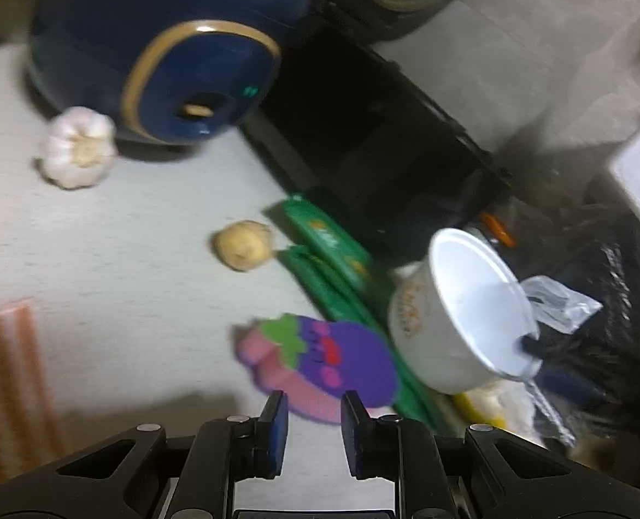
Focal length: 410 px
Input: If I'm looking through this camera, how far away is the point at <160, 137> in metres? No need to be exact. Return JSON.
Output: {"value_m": 0.27}
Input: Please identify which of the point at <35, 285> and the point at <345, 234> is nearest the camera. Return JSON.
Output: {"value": "point at <35, 285>"}
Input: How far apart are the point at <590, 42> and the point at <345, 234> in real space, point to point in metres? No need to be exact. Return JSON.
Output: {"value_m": 0.54}
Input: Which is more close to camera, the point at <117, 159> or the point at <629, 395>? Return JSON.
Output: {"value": "point at <117, 159>"}
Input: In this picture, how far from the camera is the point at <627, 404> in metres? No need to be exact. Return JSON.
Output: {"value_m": 0.37}
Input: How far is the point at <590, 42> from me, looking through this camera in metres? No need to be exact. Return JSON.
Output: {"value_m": 0.48}
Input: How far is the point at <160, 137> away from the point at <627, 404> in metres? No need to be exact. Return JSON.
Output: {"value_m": 0.57}
